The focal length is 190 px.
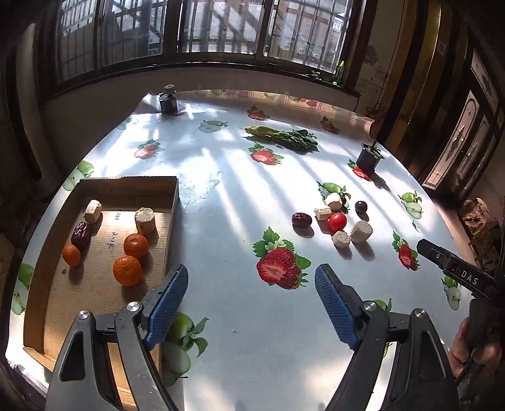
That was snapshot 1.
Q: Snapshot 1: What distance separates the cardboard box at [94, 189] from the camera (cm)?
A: 25.4
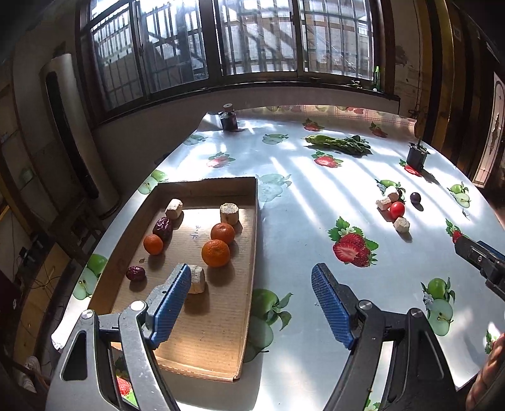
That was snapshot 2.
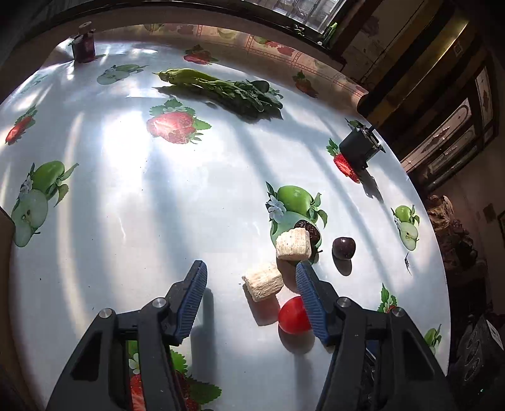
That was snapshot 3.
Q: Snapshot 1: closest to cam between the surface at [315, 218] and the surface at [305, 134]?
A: surface at [315, 218]
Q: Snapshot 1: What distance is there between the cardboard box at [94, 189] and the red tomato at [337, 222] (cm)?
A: 41.0
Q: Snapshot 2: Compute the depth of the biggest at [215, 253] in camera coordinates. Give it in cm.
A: 22.7
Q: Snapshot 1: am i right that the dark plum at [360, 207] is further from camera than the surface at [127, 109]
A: No
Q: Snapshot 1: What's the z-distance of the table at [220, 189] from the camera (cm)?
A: 32.0
